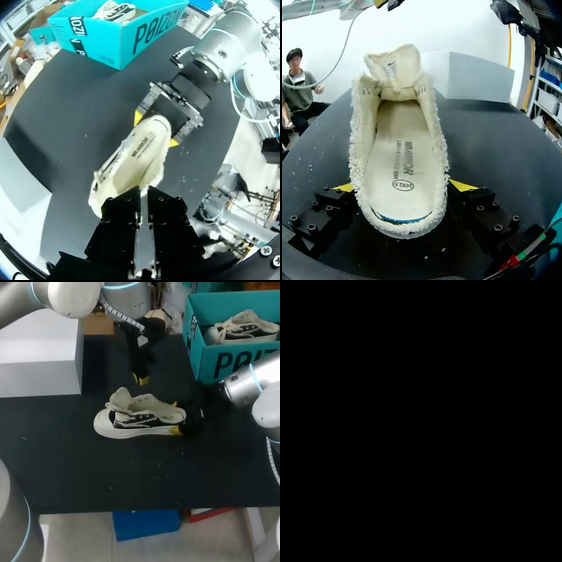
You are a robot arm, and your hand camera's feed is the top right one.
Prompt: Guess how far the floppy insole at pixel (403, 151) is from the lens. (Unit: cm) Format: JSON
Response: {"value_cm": 12.9}

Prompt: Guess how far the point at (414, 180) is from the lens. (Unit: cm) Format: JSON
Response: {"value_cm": 10.0}

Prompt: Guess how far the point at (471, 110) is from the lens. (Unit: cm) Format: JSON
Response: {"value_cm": 29.2}

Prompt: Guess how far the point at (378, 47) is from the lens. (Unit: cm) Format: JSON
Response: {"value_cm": 107.8}

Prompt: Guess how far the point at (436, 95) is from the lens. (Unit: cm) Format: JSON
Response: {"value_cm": 37.1}

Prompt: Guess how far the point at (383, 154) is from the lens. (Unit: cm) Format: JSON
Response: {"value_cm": 12.2}

